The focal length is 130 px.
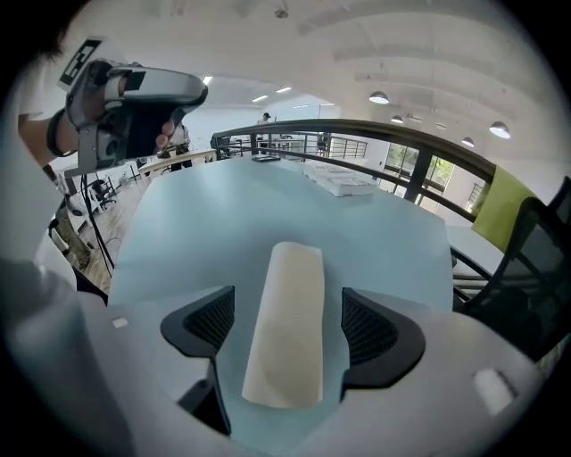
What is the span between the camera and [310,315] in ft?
0.336

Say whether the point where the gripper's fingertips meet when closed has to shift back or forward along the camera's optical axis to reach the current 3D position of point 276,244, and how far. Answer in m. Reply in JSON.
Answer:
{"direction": "forward", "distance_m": 0.107}

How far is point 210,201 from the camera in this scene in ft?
1.093

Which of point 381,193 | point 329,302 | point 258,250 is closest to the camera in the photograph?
point 329,302

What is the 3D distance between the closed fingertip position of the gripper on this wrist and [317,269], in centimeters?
6.0

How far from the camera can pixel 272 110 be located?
4.743 metres

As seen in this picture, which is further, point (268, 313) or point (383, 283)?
point (383, 283)

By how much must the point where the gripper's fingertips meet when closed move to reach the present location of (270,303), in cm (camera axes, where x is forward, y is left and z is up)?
(0.4, 0.6, -1.9)

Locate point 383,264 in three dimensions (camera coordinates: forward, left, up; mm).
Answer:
(178, -152, -64)

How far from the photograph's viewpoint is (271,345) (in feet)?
0.261

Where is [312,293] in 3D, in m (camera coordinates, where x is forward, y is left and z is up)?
(0.122, -0.027, -0.068)

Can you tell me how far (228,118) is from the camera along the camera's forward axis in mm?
4549

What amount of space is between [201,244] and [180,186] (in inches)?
15.98

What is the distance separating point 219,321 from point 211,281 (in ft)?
0.334

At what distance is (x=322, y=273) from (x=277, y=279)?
0.053m

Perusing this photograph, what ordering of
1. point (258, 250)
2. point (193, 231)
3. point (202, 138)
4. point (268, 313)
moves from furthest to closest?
point (202, 138), point (193, 231), point (258, 250), point (268, 313)

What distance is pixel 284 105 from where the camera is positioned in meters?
4.512

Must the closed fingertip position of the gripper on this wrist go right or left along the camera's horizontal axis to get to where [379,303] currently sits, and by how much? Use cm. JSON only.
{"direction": "right", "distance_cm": 5.2}

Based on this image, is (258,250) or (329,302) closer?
(329,302)

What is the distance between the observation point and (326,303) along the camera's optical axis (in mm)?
134

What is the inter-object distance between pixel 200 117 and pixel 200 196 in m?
6.590

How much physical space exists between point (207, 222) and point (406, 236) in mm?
424

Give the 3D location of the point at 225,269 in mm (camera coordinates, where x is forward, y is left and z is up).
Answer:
(167, 81, -62)

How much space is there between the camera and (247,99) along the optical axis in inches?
172.78

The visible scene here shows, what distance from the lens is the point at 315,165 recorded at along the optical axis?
0.551m

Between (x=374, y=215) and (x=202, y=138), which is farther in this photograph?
(x=202, y=138)

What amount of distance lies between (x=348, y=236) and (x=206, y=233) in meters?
0.260
